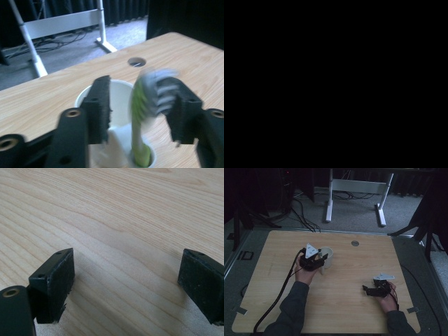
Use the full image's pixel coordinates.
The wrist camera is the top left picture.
how much deeper in the frame is the spot at pixel (195, 36) than the spot at pixel (169, 115)
[a] 57 centimeters [b] 113 centimeters
Answer: b
Where along the depth axis is the cup seen at (119, 101), counting from the camera?
[a] 7 centimeters [b] 21 centimeters [c] 12 centimeters [d] 36 centimeters
Answer: b
The spot at pixel (145, 47) and the spot at pixel (4, 99): which one is nearer to the camera?
[a] the spot at pixel (4, 99) [b] the spot at pixel (145, 47)
Answer: a
How far do you reckon the spot at pixel (195, 36) is from the spot at pixel (169, 115)?
[a] 95 centimeters [b] 137 centimeters [c] 198 centimeters [d] 66 centimeters
Answer: b
What distance is the spot at pixel (210, 61) from the camera at?
[a] 57 centimeters [b] 40 centimeters [c] 83 centimeters [d] 120 centimeters
Answer: b
